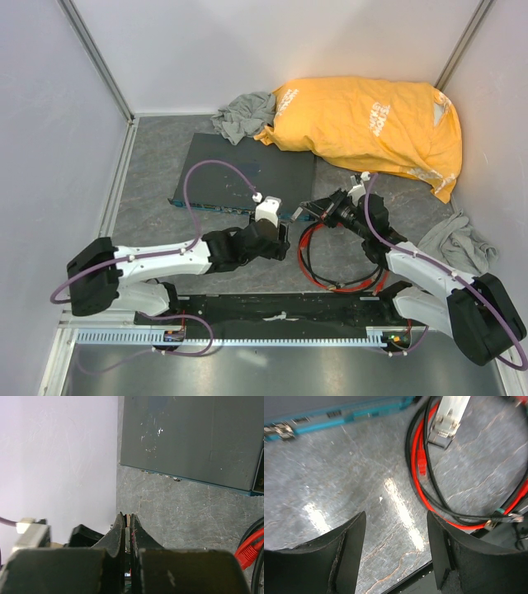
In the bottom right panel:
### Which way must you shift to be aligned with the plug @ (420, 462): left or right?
Right.

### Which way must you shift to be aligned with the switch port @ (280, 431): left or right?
Left.

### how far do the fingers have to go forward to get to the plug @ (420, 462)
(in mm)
98 mm.

